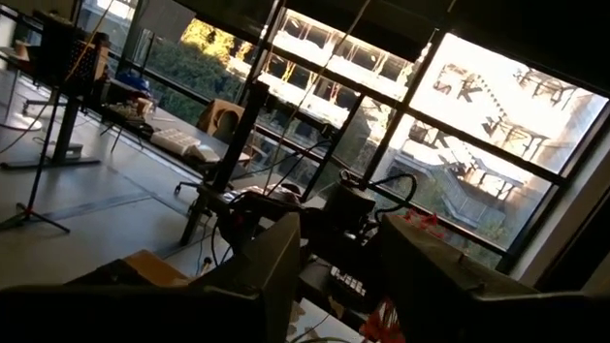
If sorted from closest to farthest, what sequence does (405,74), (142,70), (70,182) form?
(70,182) < (405,74) < (142,70)

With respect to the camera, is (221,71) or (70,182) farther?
(221,71)

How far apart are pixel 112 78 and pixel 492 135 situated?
3.37 metres

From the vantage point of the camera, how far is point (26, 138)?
3.05m

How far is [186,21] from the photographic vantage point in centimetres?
320.9

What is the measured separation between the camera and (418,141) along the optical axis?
10.720 ft

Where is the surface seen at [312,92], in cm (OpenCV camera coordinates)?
(8.2, -85.8, 342.9)

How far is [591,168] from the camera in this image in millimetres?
2697

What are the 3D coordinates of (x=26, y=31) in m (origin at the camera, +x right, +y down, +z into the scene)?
(-3.186, -1.602, 3.610)

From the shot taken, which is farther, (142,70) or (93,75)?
(142,70)

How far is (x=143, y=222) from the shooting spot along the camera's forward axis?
269.8 centimetres

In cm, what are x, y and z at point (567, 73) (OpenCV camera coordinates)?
(227.2, -85.2, 268.5)

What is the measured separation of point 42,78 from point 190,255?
161.8cm

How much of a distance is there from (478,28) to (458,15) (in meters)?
0.22

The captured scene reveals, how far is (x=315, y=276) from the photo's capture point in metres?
0.99

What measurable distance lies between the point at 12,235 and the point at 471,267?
265.2 centimetres

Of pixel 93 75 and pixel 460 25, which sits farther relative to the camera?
pixel 460 25

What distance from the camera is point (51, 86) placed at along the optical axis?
209.0 cm

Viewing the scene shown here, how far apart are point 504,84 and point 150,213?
355.0 centimetres

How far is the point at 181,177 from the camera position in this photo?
3.94 m

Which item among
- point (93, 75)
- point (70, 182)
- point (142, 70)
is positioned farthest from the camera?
point (142, 70)

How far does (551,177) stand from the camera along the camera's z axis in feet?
9.92

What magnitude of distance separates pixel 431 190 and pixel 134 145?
3696mm
